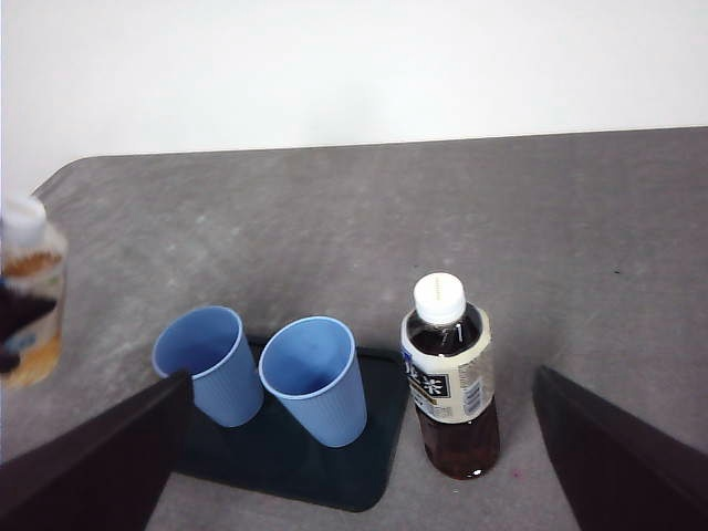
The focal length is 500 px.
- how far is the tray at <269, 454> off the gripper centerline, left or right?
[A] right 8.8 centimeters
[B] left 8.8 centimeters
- [B]
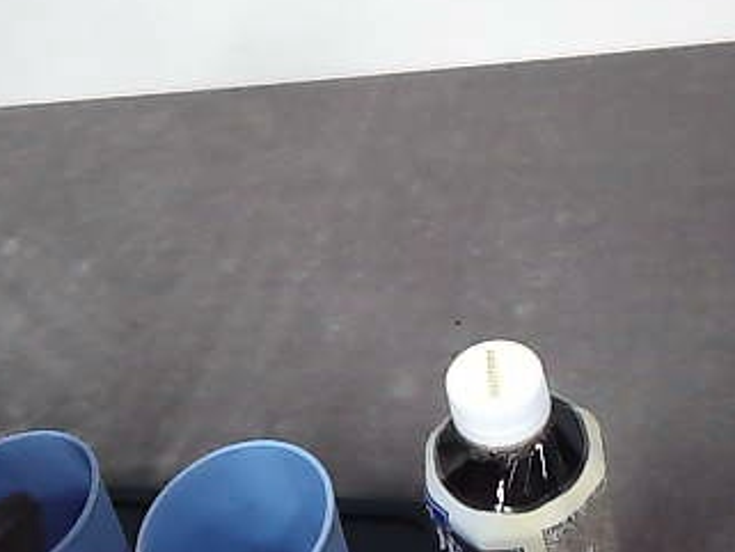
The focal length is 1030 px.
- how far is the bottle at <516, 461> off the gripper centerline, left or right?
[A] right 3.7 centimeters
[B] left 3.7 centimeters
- [A]
